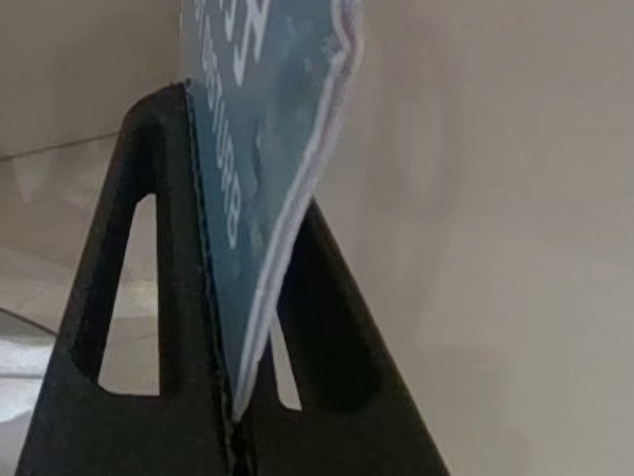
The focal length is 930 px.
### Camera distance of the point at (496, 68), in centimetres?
48.0

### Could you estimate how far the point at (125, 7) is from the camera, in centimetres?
97.6

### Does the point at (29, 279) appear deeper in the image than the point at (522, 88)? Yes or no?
Yes

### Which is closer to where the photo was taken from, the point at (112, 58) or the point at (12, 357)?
point at (12, 357)

